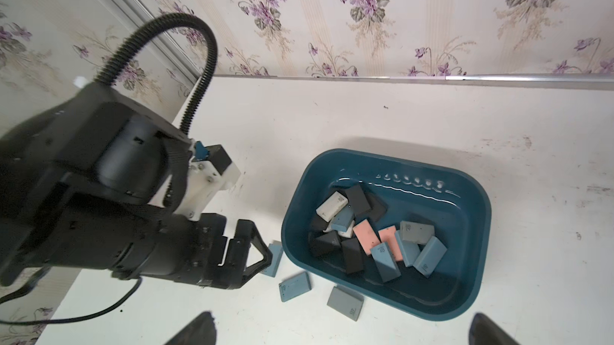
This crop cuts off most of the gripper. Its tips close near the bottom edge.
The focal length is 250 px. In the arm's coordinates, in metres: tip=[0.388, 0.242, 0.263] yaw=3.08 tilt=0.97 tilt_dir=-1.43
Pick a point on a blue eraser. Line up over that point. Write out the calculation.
Blue eraser: pixel (426, 262)
Where the gripper would land: (397, 326)
Gap right in the picture ≈ 0.044 m
Gap up in the picture ≈ 0.067 m
Picture right, in the arm's axes = (cos(yaw), sin(yaw)) = (cos(3.08), sin(3.08)) = (-0.998, 0.062)
Picture up, in the arm's axes = (-sin(yaw), cos(yaw)) = (-0.062, -0.998)
Move = gap right × picture right + gap up × picture up = 0.044 × (-0.998, 0.062) + 0.067 × (-0.062, -0.998) = (-0.048, -0.064) m
Target = tip + move = (0.388, 0.242) + (-0.048, -0.064) = (0.340, 0.178) m
Distance to move = √((-0.048)² + (-0.064)²) = 0.080 m
Lined up before moving (within 0.02 m)? 0.080 ≥ 0.02, so no
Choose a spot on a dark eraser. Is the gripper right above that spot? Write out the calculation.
Dark eraser: pixel (356, 196)
Where the gripper would land: (397, 326)
Gap right in the picture ≈ -0.043 m
Gap up in the picture ≈ 0.160 m
Picture right, in the arm's axes = (cos(yaw), sin(yaw)) = (cos(3.08), sin(3.08)) = (-0.998, 0.062)
Picture up, in the arm's axes = (-sin(yaw), cos(yaw)) = (-0.062, -0.998)
Move = gap right × picture right + gap up × picture up = -0.043 × (-0.998, 0.062) + 0.160 × (-0.062, -0.998) = (0.033, -0.162) m
Target = tip + move = (0.388, 0.242) + (0.033, -0.162) = (0.421, 0.080) m
Distance to move = √(0.033² + (-0.162)²) = 0.165 m
Lined up (within 0.02 m)? 0.165 ≥ 0.02, so no
